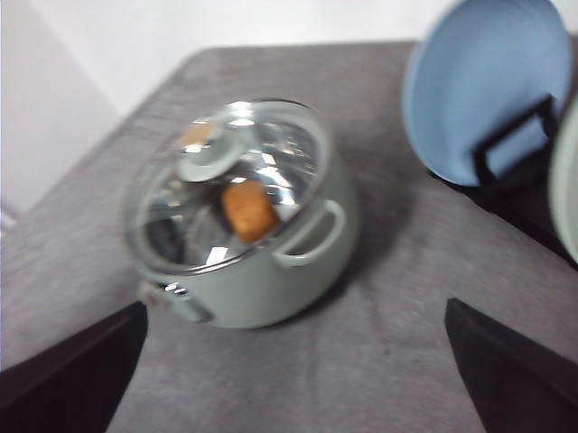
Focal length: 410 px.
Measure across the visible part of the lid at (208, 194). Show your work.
Real span ≈ 23.6 cm
Edge pixels: (127, 241), (324, 127)
Apparent span = √((324 - 127)² + (241 - 127)²) = 228 px
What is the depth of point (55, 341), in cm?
56.3
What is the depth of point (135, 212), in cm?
45.3
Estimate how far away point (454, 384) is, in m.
0.348
